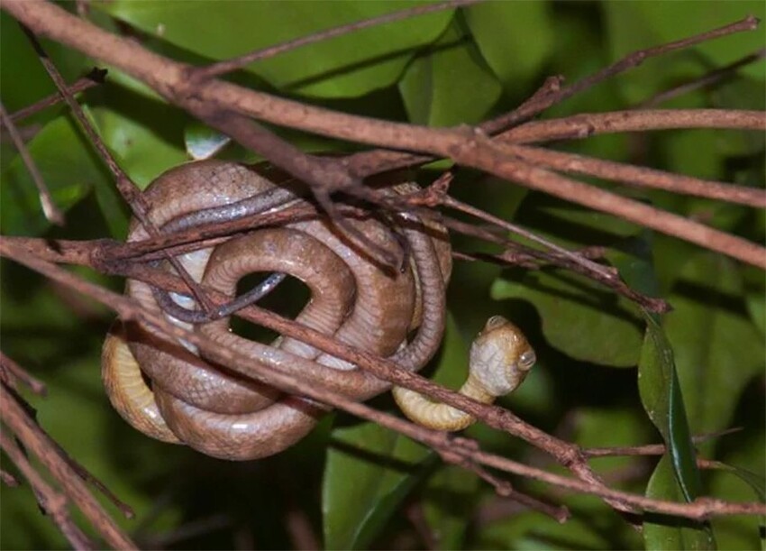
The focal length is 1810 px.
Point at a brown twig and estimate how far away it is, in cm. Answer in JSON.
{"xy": [111, 164], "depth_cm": 54.0}
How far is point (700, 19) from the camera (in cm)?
66.9
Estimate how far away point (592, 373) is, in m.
0.787
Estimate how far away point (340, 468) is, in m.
0.678
